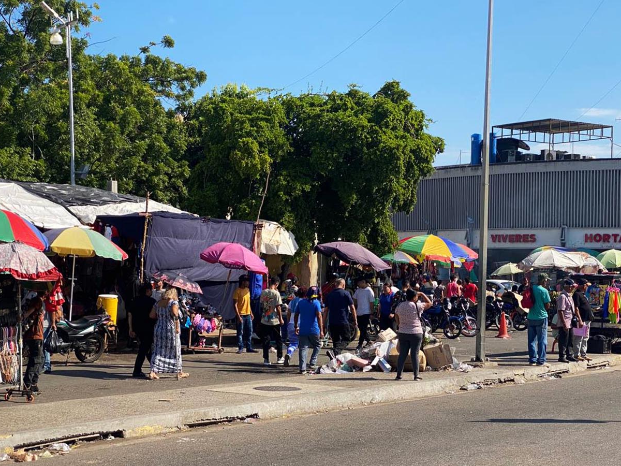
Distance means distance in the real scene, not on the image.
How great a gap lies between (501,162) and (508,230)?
446 centimetres

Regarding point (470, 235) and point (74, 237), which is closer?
point (74, 237)

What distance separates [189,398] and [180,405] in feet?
2.29

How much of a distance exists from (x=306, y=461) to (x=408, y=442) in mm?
1535

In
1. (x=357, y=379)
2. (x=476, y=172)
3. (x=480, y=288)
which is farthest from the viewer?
(x=476, y=172)

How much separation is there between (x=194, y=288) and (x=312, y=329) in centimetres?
403

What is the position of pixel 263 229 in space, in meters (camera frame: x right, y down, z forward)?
(-1.27, -0.09, 22.56)

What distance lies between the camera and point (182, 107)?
3943 centimetres

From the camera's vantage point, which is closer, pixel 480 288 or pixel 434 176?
pixel 480 288

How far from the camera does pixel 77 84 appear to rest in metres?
33.2

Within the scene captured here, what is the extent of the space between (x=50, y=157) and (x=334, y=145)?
10.6 m

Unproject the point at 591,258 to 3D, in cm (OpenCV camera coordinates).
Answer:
(1075, 96, 3203)

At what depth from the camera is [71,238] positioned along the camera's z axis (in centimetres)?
1652

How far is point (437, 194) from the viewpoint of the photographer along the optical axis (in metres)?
56.3

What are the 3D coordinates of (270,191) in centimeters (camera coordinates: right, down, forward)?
(-139, -144, 2880)

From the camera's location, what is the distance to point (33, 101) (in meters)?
29.8

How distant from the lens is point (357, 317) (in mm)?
19656

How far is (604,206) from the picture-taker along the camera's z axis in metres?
49.9

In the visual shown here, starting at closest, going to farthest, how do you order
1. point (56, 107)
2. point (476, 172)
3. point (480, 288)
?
point (480, 288) → point (56, 107) → point (476, 172)

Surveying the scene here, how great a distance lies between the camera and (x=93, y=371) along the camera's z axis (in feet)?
50.2

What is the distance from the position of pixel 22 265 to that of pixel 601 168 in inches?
1737

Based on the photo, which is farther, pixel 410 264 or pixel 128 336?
pixel 410 264

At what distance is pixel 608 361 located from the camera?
1894 cm
